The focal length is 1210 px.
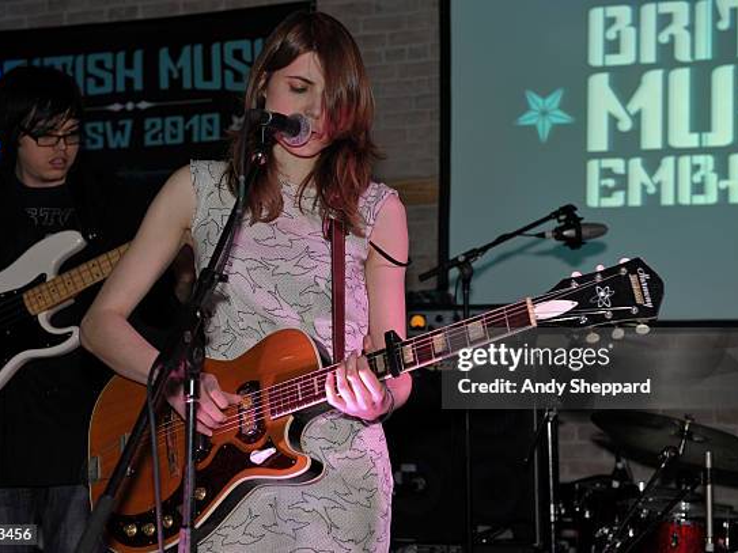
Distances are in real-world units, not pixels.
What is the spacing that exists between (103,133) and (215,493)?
4.83 m

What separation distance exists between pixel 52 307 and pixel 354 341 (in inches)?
61.4

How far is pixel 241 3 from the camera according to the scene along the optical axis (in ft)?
22.3

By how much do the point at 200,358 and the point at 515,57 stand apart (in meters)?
4.30

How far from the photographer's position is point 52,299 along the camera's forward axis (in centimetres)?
370

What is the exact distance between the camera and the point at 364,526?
2.32 m

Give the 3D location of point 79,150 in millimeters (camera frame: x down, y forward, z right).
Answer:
(-400, 3829, -916)

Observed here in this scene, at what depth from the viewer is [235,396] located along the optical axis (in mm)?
2453

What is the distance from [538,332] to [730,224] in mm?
1267

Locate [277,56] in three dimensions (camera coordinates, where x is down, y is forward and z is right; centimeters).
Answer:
(-45, 247, -19)

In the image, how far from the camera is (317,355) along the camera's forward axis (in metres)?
2.41

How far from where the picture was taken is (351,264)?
245 centimetres

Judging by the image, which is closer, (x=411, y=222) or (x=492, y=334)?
(x=492, y=334)

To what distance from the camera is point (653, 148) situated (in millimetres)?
5795

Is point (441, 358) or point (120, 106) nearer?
point (441, 358)

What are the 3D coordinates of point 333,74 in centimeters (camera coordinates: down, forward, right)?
(-41, 243, -7)

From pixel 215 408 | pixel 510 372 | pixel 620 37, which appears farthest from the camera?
pixel 620 37

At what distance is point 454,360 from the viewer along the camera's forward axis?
5.05 m

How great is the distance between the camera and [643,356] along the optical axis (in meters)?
5.11

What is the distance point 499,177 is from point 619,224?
67cm

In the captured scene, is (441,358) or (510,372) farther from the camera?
(510,372)

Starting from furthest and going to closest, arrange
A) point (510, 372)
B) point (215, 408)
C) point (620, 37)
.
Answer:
point (620, 37) > point (510, 372) > point (215, 408)

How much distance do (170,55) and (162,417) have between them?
177 inches
